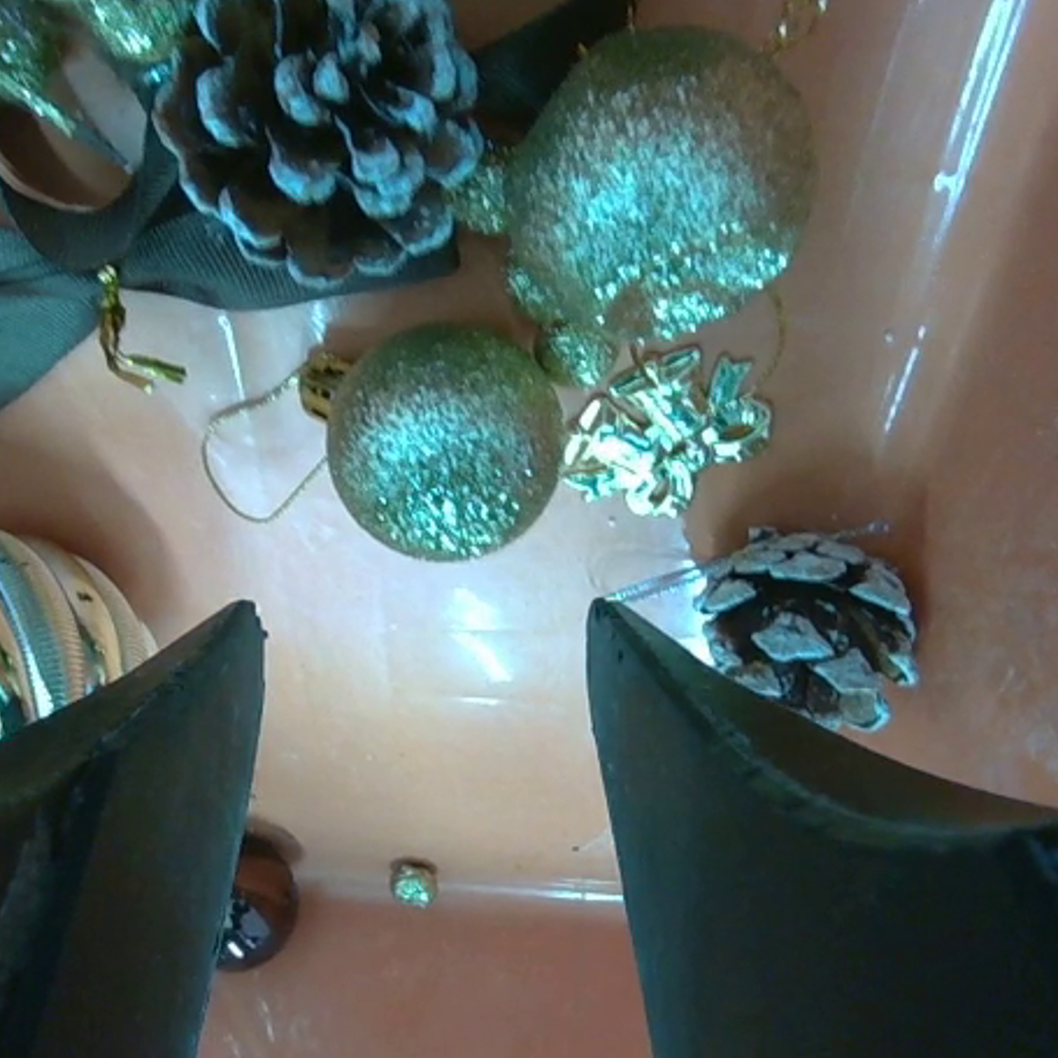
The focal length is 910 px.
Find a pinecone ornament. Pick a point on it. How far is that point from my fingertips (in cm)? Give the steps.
Where the fingertips would meet: pixel (419, 628), depth ≈ 14.9 cm
Pinecone ornament: pixel (319, 94), depth ≈ 9.6 cm
Ahead = object depth - fingertip depth = 9.6 - 14.9 = -5.3 cm
Right of the fingertips ≈ -1.0 cm
Down from the fingertips ≈ -6.3 cm
Total distance = √(ahead² + right² + down²) = √((-5.3)² + (-1.0)² + (-6.3)²) = 8.3 cm
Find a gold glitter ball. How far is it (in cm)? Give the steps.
Pixel: (445, 429)
Edges: (329, 442), (563, 442)
Size in pixels = 563 - 329 = 234 px
Actual size ≈ 3.7 cm
Depth = focal length × actual size / size in pixels = 910 × 3.7 / 234 = 14.4 cm
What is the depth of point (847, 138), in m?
0.130
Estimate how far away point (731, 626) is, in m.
0.163
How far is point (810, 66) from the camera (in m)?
0.124
